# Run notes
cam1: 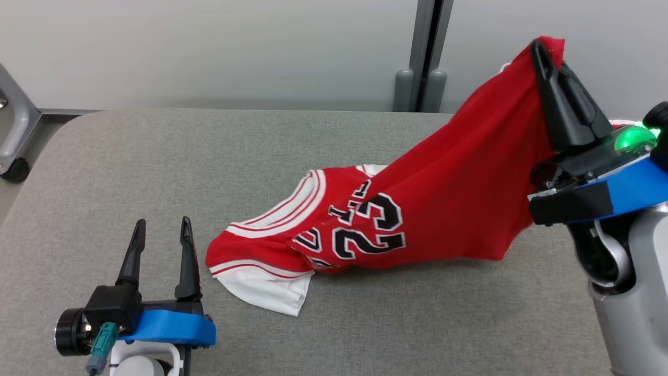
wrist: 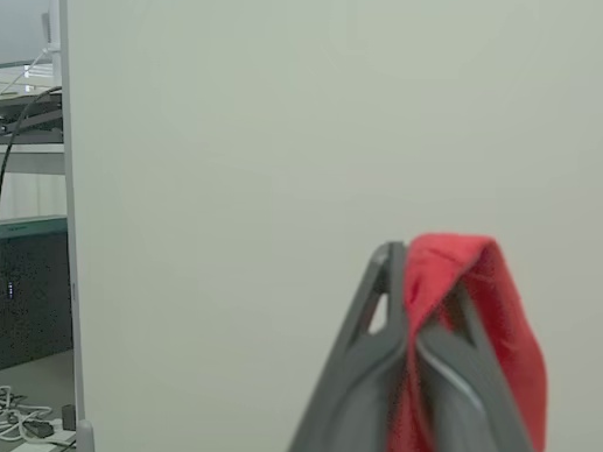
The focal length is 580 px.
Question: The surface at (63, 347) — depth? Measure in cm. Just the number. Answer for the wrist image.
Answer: 227.0

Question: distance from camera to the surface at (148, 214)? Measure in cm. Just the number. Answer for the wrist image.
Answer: 99.5

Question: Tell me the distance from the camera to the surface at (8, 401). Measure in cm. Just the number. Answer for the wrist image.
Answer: 176.3

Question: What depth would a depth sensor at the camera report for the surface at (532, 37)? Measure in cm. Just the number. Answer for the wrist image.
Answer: 56.1

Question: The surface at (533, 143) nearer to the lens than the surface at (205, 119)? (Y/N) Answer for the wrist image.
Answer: Y

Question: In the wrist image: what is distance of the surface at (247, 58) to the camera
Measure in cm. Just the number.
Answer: 82.4

